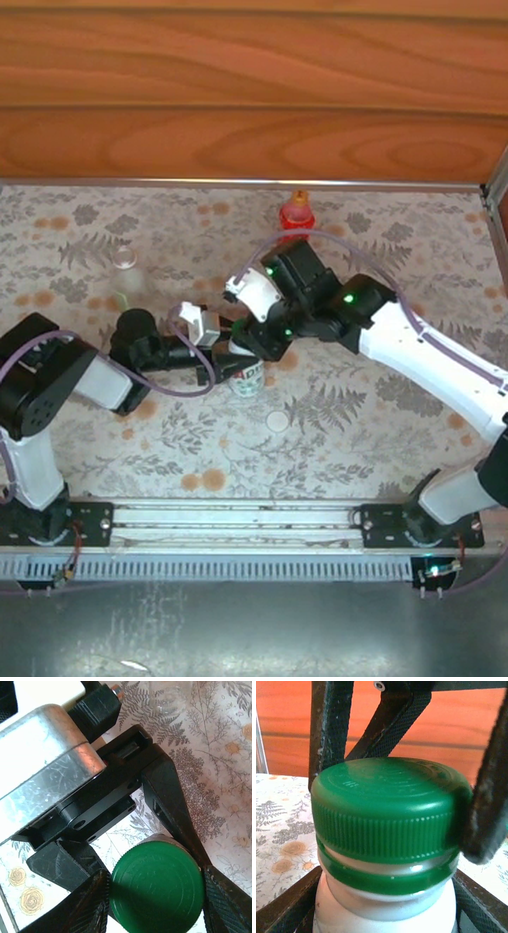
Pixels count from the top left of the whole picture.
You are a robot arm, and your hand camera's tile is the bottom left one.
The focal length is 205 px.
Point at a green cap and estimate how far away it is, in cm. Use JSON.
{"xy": [156, 886], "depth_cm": 8.7}
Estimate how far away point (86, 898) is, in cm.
6.7
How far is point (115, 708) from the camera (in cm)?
6.6
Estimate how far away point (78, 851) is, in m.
0.128
